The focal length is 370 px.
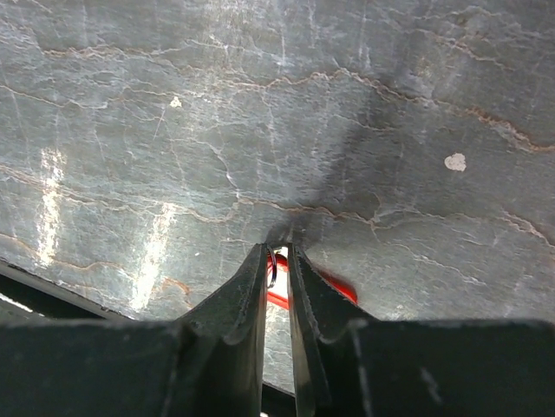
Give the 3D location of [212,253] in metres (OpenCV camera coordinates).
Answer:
(-0.029, 0.020, 0.164)

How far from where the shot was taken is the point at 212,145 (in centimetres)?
13.8

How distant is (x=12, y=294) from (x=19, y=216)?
0.062 m

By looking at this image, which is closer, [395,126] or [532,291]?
[395,126]

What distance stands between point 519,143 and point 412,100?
37 millimetres

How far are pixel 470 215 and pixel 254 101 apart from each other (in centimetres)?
8.6

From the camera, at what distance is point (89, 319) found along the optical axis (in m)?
0.209

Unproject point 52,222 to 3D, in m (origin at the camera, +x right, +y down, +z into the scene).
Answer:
(-0.105, 0.007, 0.175)

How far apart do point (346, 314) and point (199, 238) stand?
94 mm

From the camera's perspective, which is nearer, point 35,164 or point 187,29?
point 187,29

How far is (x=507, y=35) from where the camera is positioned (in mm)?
103

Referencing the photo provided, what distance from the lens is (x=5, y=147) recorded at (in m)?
0.158

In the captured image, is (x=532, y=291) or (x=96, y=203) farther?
(x=96, y=203)

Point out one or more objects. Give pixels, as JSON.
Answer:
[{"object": "red-tagged key", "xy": [347, 294]}]

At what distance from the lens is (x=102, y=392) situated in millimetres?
31

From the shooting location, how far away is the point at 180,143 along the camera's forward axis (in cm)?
14.0

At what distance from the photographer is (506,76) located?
10.8 cm

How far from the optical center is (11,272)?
0.202m
